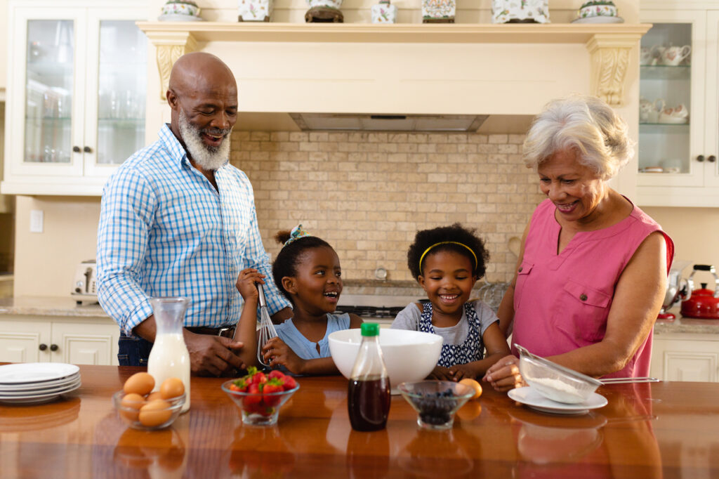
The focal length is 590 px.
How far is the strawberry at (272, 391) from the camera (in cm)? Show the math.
Opposite edges: (277, 380), (266, 405)
Actual size: about 4.8 cm
Apparent size = sqrt((277 - 266)^2 + (405 - 380)^2) = 27 px
Distance from the camera = focal length * actual size / apparent size = 590 * 4.8 / 27 = 104.9 cm
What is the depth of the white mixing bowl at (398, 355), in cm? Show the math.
Opposite edges: (328, 340), (440, 354)
Actual size: about 23.1 cm
Apparent size = sqrt((440 - 328)^2 + (354 - 340)^2) = 113 px
Distance from the camera = focal length * actual size / apparent size = 590 * 23.1 / 113 = 120.6 cm
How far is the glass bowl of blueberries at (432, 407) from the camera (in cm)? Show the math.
Opposite edges: (399, 388), (475, 392)
Actual size: about 13.6 cm
Apparent size = sqrt((475 - 399)^2 + (392 - 388)^2) = 76 px
Distance from the camera = focal length * actual size / apparent size = 590 * 13.6 / 76 = 105.6 cm
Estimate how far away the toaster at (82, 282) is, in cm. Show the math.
Opposite edges: (82, 261), (84, 303)
Actual size: about 22.9 cm
Apparent size = sqrt((84 - 82)^2 + (303 - 261)^2) = 42 px
Distance from the camera = focal length * actual size / apparent size = 590 * 22.9 / 42 = 321.7 cm
